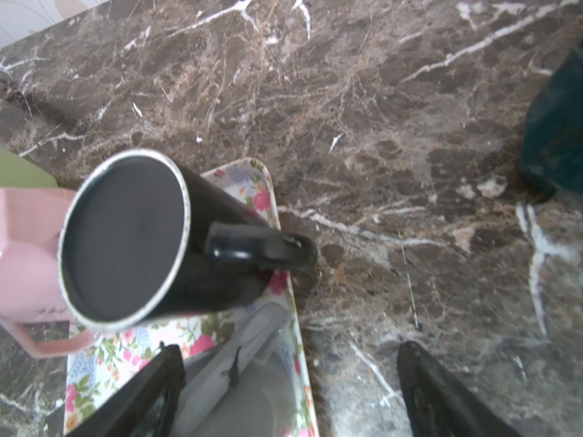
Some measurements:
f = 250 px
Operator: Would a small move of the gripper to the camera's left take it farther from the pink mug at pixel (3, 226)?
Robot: No
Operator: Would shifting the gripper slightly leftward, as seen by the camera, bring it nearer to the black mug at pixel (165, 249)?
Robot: Yes
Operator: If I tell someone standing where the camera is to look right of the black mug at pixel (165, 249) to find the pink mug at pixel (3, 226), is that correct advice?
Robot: No
